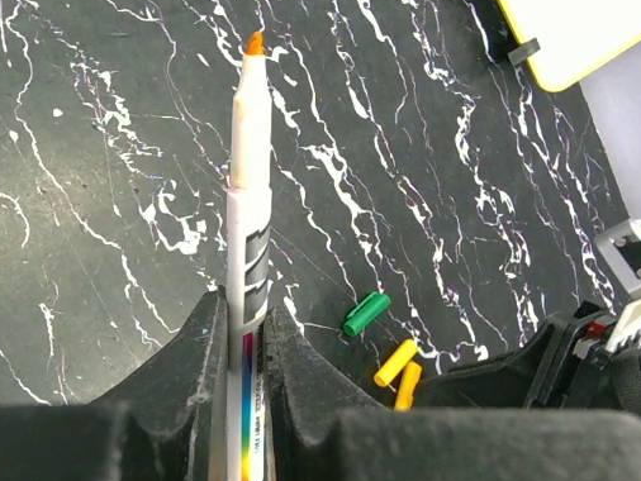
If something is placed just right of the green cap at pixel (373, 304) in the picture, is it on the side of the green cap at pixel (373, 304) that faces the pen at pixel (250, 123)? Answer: no
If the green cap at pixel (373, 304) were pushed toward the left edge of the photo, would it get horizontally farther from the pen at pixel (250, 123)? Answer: no
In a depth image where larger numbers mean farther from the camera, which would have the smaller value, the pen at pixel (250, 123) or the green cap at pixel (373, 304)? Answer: the pen
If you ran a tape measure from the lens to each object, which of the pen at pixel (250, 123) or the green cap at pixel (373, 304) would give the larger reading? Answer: the green cap
